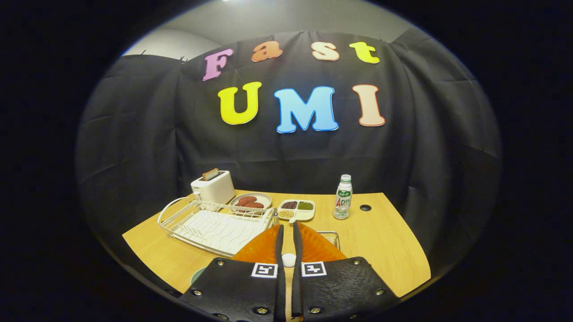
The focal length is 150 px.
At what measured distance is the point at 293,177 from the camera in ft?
2.84

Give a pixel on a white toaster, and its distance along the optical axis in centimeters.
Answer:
(214, 187), 58.7 centimeters

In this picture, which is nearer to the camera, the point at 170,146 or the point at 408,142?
the point at 408,142

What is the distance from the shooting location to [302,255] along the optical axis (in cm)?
8.3

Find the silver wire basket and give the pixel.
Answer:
(331, 235)

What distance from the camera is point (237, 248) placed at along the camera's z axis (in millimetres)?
364

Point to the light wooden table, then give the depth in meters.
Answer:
[380, 241], 0.350 meters

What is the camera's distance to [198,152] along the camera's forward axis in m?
0.91

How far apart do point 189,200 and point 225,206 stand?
374 millimetres

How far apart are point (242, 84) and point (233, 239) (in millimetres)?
959

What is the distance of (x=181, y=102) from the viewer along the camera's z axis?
82.7 cm

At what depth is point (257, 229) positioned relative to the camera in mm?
467

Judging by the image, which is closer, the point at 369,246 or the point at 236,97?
the point at 369,246

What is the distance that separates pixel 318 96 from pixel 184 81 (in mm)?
1135

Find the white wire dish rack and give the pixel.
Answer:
(215, 225)

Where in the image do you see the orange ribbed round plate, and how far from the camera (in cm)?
(268,251), 8.8 cm

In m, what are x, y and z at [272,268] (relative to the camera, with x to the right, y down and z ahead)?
(-0.010, 0.066, 0.063)

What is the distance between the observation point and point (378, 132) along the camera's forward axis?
716 mm

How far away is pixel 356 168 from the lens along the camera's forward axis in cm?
79.1

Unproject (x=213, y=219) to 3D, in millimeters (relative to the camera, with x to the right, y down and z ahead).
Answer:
(-314, 248, 504)

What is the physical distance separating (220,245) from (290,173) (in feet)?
1.96

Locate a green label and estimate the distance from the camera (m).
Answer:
[344, 193], 0.483 m

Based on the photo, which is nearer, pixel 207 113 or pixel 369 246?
pixel 369 246
